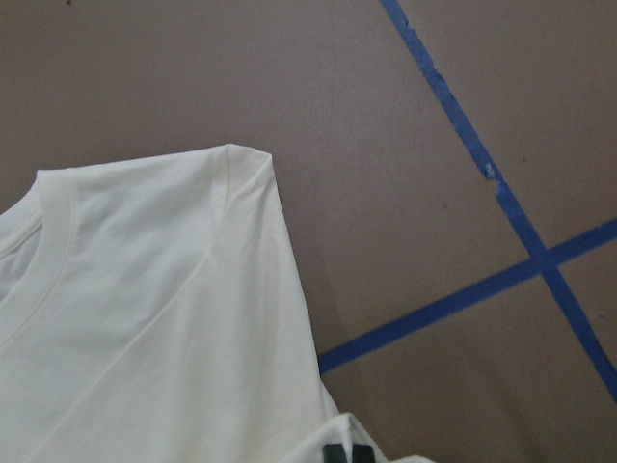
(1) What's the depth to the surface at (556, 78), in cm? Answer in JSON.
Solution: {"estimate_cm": 27.7}
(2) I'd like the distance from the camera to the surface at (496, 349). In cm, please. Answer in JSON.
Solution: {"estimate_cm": 24.2}
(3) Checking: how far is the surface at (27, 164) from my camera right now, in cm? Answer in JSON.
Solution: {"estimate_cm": 31.2}
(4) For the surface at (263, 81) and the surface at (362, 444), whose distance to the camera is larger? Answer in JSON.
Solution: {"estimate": "surface at (263, 81)"}
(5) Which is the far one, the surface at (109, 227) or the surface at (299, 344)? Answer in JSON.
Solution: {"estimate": "surface at (109, 227)"}
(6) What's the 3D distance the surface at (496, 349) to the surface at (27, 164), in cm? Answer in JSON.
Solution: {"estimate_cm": 32.7}
